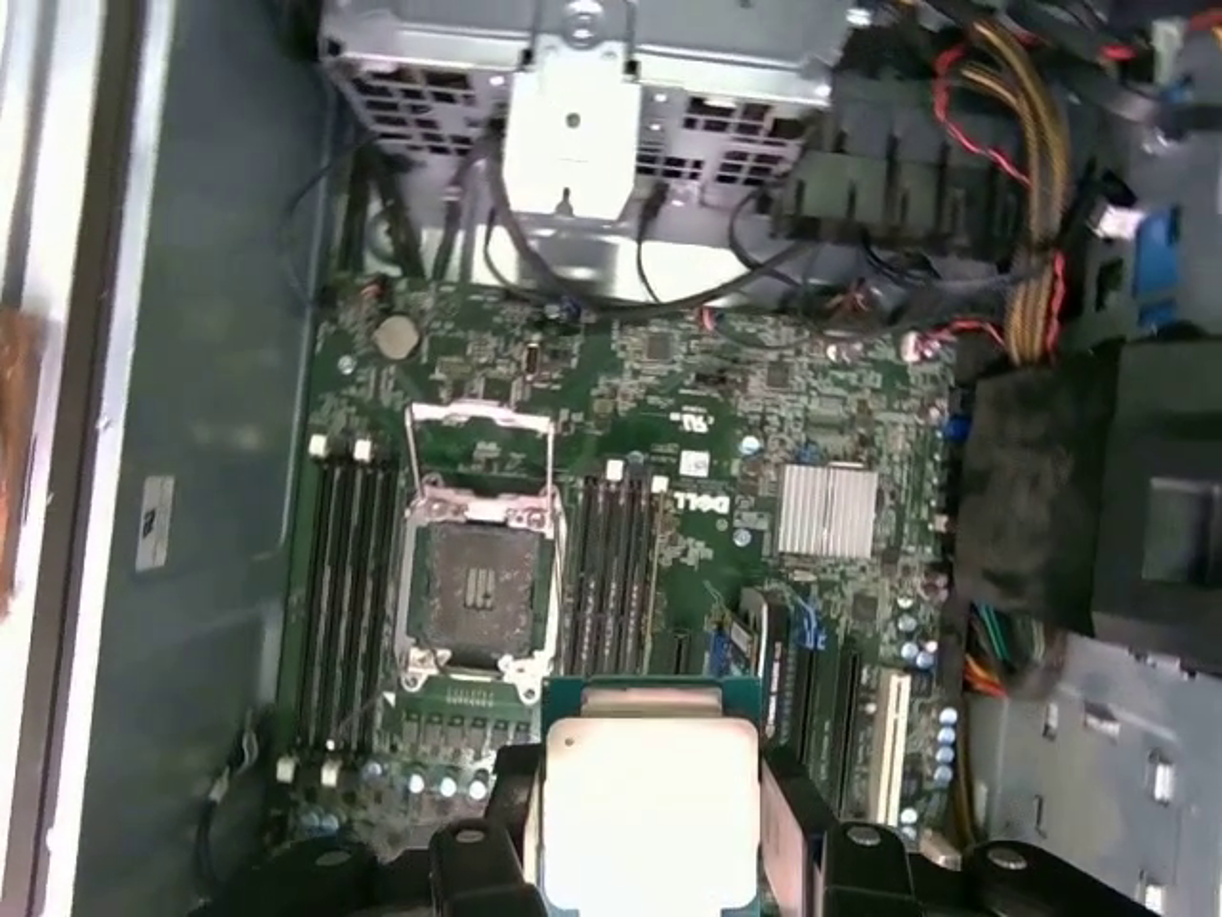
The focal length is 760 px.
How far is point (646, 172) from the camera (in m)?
0.36
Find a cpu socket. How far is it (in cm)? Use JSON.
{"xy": [478, 616], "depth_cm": 35.5}
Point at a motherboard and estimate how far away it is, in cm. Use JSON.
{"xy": [541, 495], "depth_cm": 35.5}
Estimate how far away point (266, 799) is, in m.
0.35
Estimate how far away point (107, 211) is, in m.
0.21
